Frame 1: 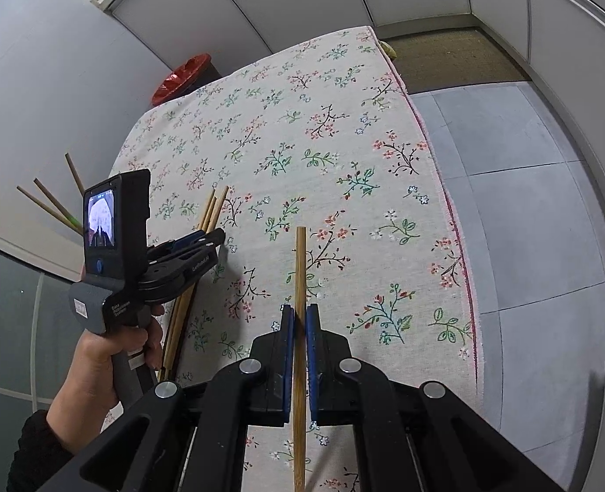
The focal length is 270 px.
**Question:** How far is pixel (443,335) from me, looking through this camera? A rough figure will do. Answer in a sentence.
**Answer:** The camera is 17 cm from pixel (443,335).

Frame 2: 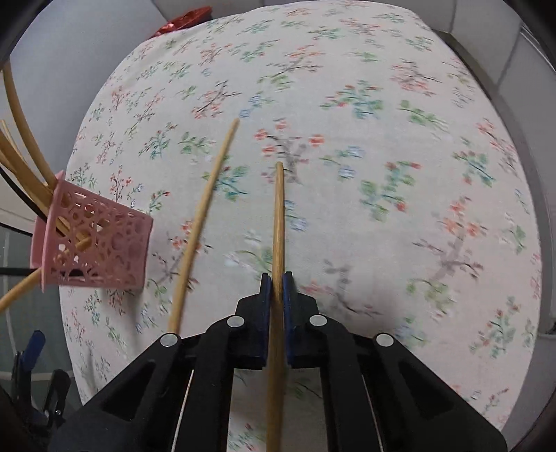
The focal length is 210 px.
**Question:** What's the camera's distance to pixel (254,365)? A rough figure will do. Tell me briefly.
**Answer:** 6 cm from the camera.

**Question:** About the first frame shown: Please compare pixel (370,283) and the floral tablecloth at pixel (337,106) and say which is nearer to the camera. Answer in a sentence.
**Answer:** I'd say pixel (370,283).

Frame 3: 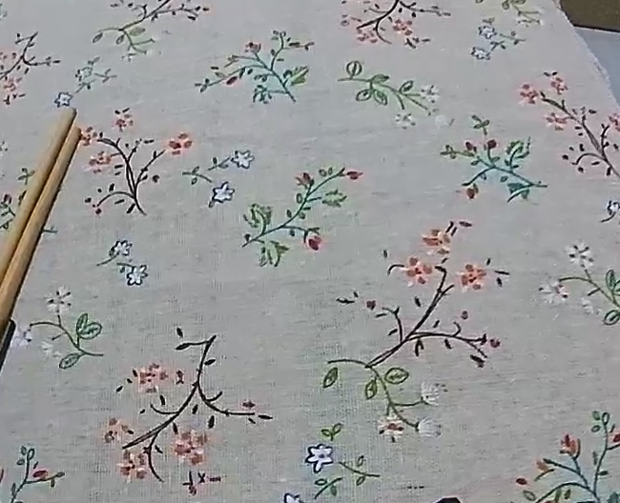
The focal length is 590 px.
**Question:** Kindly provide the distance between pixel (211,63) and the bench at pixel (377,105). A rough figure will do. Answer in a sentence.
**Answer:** I get 8 cm.

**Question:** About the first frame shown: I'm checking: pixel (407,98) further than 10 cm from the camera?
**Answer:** yes

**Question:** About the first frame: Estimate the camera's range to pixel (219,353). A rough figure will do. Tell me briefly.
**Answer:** 25 cm, roughly.

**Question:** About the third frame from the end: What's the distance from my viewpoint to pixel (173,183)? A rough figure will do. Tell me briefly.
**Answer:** Approximately 40 cm.

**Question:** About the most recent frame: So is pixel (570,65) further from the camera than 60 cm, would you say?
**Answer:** no

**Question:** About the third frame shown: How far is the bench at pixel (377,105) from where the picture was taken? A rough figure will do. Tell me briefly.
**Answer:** Roughly 25 cm from the viewpoint.

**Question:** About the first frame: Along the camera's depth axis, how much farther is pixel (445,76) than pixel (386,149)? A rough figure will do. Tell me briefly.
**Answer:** Roughly 37 cm.

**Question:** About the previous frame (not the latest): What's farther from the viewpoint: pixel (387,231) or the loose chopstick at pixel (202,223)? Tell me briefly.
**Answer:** The loose chopstick at pixel (202,223), by depth.

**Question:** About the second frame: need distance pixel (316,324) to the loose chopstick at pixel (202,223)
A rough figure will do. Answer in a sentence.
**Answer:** That's roughly 11 cm.

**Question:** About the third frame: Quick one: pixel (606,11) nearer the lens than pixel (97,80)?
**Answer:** no

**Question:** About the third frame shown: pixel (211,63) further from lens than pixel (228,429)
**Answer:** yes

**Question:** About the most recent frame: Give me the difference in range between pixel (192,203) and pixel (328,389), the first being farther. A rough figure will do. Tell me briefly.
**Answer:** About 4 cm further away.

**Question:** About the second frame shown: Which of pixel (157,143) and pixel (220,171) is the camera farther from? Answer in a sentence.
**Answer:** It would be pixel (157,143).

